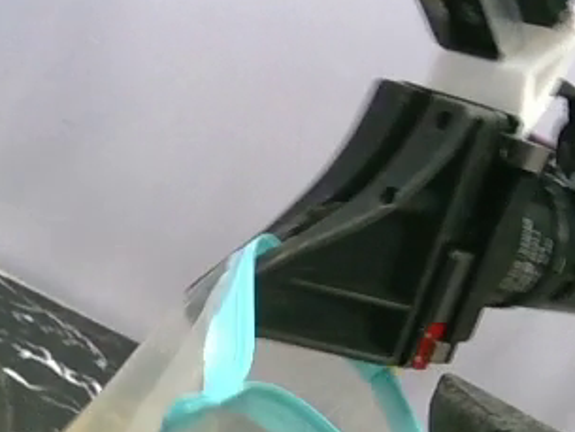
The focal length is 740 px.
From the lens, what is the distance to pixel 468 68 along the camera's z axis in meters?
0.288

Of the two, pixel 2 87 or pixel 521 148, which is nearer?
pixel 521 148

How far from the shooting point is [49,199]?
74.8cm

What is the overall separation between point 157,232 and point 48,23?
9.04 inches

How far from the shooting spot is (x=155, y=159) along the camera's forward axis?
2.460ft

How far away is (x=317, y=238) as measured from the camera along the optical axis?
0.862 feet

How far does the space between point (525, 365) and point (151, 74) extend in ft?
1.752

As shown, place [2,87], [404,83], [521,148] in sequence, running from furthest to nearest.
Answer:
[2,87], [404,83], [521,148]

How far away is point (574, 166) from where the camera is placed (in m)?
0.313

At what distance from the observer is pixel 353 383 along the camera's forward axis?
0.944 ft

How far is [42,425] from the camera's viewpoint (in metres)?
0.552

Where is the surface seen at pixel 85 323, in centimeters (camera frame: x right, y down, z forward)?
(-20.3, 10.8, 72.3)

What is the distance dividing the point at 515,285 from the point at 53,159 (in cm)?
55.7

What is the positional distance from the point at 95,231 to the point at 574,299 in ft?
1.806

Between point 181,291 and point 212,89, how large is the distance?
0.216 m

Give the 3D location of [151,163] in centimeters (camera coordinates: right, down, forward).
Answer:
(-13.8, -5.3, 75.0)

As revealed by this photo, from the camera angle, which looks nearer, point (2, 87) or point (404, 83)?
point (404, 83)

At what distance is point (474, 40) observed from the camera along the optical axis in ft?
0.934

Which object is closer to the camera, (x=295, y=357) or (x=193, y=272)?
(x=295, y=357)

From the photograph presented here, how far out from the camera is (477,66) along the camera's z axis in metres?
0.286

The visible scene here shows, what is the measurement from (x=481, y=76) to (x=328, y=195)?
2.77 inches

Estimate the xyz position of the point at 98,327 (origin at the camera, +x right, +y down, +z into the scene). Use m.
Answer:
(-0.191, 0.113, 0.731)

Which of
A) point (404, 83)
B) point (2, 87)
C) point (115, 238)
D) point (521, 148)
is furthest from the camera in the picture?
point (115, 238)
